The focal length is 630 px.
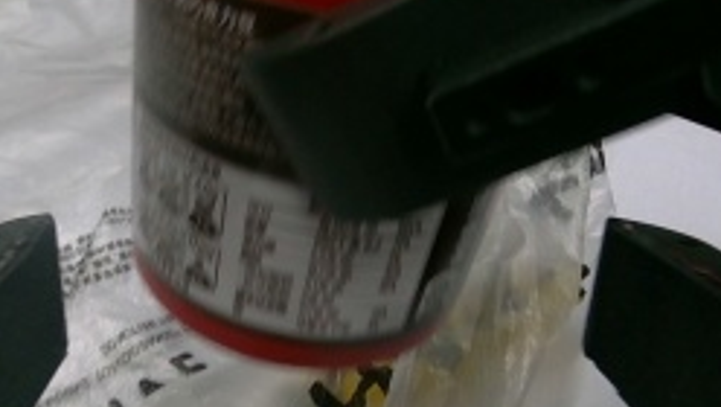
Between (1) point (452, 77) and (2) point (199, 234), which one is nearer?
(1) point (452, 77)

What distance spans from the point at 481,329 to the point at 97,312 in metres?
0.125

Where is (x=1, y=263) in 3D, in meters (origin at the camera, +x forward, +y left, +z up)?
(0.090, 0.055, -0.009)

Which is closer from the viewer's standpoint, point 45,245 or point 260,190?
point 260,190

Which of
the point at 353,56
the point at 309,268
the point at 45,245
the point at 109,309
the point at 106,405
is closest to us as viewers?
the point at 353,56

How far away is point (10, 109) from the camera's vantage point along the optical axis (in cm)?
26.6

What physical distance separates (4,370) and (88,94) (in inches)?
9.01

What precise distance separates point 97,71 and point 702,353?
282 millimetres

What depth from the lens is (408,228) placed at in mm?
77

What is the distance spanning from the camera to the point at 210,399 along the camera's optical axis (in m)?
0.184

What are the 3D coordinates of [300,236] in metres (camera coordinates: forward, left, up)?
(0.074, 0.007, -0.004)

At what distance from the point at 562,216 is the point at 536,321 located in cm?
4.4

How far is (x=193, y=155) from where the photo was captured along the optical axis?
7.1cm

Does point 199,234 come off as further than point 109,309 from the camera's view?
No

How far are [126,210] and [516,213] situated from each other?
14.8 centimetres

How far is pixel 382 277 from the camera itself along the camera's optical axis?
0.079 metres

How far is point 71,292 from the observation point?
201 mm

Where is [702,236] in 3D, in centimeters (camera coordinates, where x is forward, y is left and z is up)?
(30.2, -14.9, -1.5)

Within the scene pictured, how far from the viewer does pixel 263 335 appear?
87 mm

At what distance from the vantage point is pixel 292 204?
2.82 inches

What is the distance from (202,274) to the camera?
8.7 cm

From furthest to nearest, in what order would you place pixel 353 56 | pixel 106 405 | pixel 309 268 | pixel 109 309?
pixel 109 309 > pixel 106 405 > pixel 309 268 > pixel 353 56
